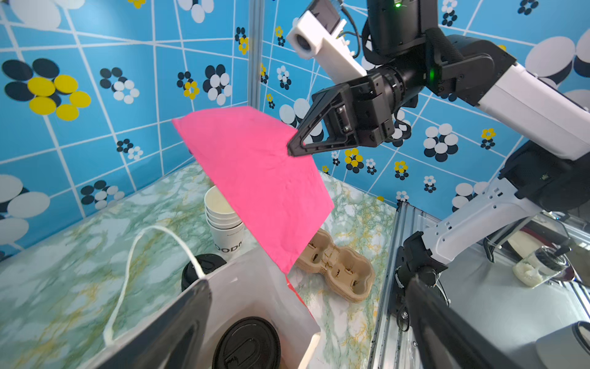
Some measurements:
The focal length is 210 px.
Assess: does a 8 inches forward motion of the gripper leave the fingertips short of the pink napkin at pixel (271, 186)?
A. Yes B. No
B. No
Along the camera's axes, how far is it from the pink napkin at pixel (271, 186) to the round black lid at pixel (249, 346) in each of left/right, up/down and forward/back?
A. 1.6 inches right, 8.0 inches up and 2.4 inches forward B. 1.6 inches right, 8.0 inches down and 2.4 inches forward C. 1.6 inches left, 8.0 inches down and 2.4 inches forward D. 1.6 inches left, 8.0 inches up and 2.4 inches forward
C. 1.6 inches left, 8.0 inches down and 2.4 inches forward
